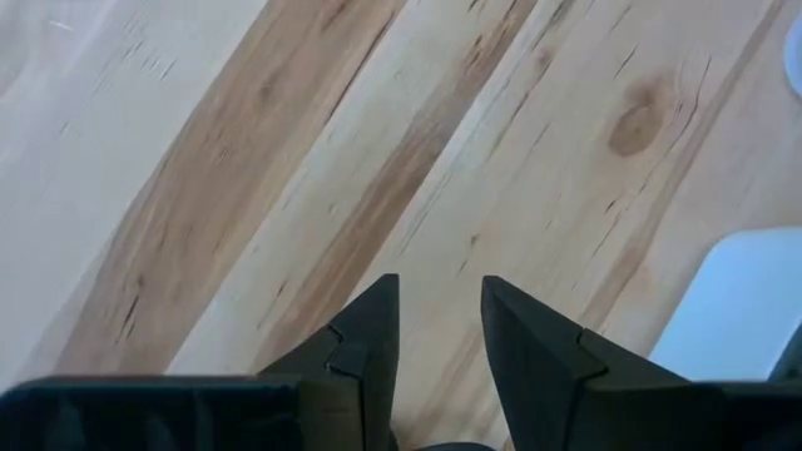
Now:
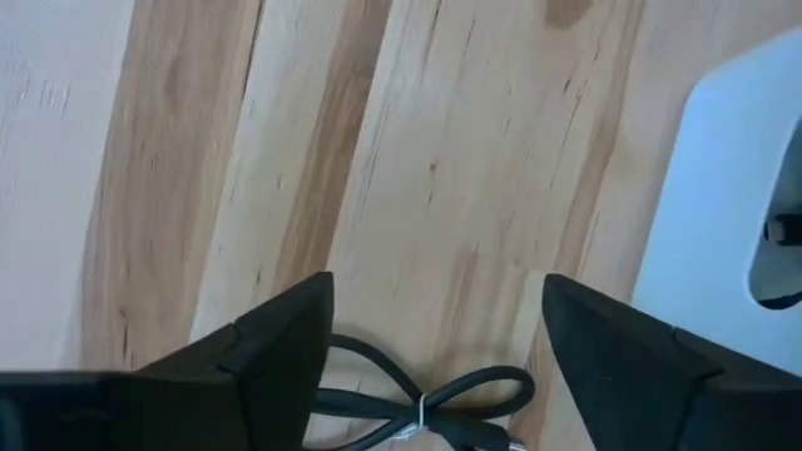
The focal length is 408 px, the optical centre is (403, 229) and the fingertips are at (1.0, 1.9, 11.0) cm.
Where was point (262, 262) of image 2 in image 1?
[290, 275]
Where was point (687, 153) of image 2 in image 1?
[698, 300]
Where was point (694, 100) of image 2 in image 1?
[713, 256]
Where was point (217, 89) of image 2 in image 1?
[306, 107]
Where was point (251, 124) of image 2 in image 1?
[325, 147]
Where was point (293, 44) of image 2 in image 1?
[387, 92]
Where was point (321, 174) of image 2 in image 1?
[372, 213]
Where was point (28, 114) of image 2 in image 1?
[128, 71]
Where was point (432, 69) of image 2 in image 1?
[499, 155]
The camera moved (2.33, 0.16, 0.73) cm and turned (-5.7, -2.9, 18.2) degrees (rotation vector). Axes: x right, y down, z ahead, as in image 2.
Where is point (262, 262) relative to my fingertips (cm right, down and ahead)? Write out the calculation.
Match in image 1: (290, 275)
Lens distortion: small
Corrected for the turn = (290, 275) rotated by (5.7, 2.9, -18.2) degrees = (326, 264)
Parallax in x = 326 − 262 = 64 px
Pixels from centre = 326 − 403 = -77 px
Depth = (focal length × move right − pixels from centre × move ahead) ÷ parallax = (408 × 2.33 − (-77) × 0.73) ÷ 64 = (950.64 − (-56.21)) ÷ 64 = 1006.85 ÷ 64 = 15.7 cm
Right of the camera = (x − centre x) × depth ÷ focal length = (262 − 403) × 15.7 ÷ 408 = -5.4 cm
Down from the camera = (y − centre y) × depth ÷ focal length = (262 − 229) × 15.7 ÷ 408 = 1.3 cm
From the fingertips = (right, down, depth) − fingertips = (-5.4, 1.3, 15.7) − (1.0, 1.9, 11.0) = (-6.4, -0.6, 4.7) cm
If I closed now, would that point be between the fingertips? no
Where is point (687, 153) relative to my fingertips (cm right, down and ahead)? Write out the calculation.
Match in image 1: (698, 300)
Lens distortion: small
Corrected for the turn = (698, 300) rotated by (5.7, 2.9, -18.2) degrees = (731, 159)
Parallax in x = 731 − 687 = 44 px
Pixels from centre = 731 − 403 = 328 px
Depth = (focal length × move right − pixels from centre × move ahead) ÷ parallax = (408 × 2.33 − 328 × 0.73) ÷ 44 = (950.64 − 239.44) ÷ 44 = 711.2 ÷ 44 = 16.2 cm
Right of the camera = (x − centre x) × depth ÷ focal length = (687 − 403) × 16.2 ÷ 408 = 11.3 cm
Down from the camera = (y − centre y) × depth ÷ focal length = (153 − 229) × 16.2 ÷ 408 = -3.0 cm
From the fingertips = (right, down, depth) − fingertips = (11.3, -3.0, 16.2) − (1.0, 1.9, 11.0) = (10.3, -4.9, 5.2) cm
If I closed now, would that point be between the fingertips? no
